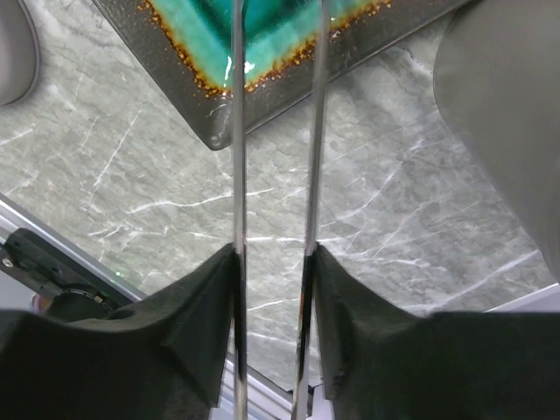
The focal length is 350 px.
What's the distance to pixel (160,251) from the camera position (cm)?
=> 31.6 cm
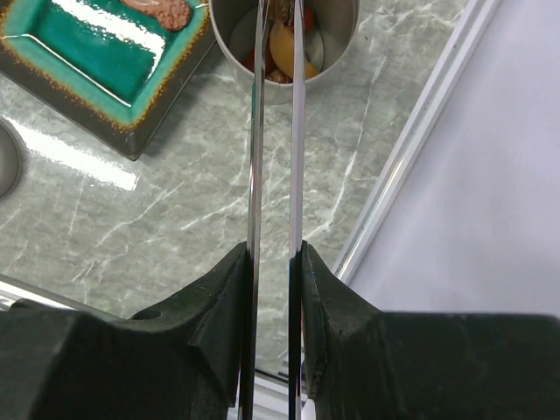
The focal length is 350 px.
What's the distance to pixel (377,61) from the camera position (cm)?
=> 39.0 cm
